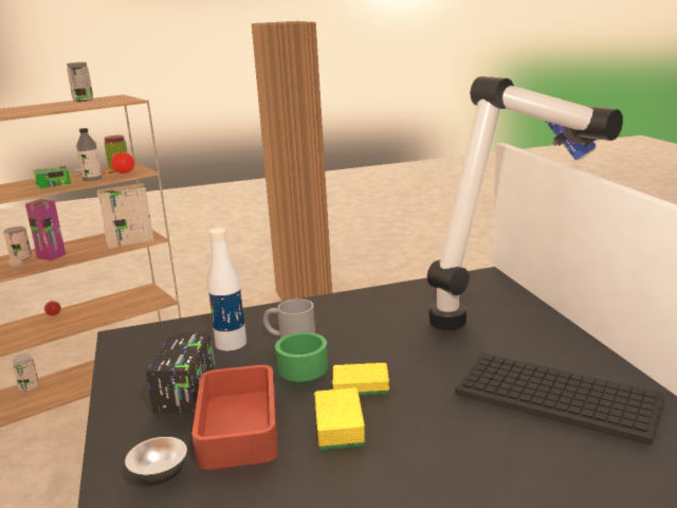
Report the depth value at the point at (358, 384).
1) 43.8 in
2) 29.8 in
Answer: 1
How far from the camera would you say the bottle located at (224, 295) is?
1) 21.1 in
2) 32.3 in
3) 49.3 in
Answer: 3
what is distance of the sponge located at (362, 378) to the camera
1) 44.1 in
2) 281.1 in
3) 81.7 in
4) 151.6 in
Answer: 1
